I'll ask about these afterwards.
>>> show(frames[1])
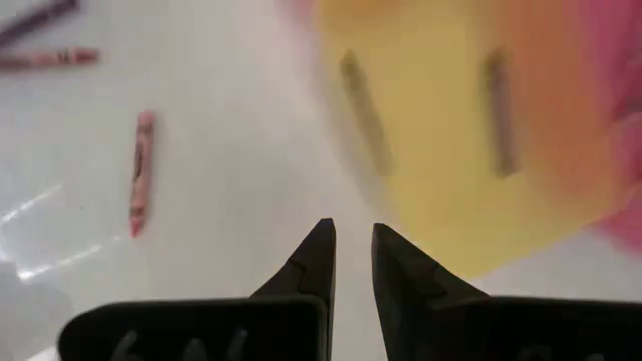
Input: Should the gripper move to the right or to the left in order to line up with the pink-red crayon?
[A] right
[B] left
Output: B
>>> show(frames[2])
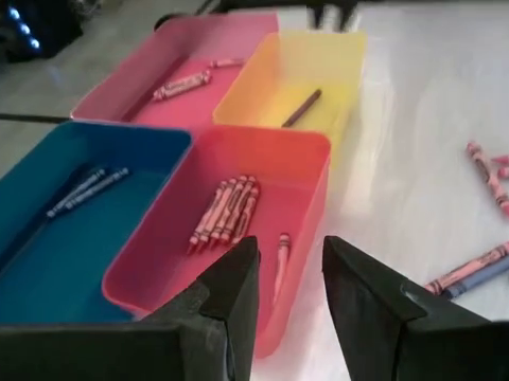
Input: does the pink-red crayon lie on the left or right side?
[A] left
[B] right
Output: B
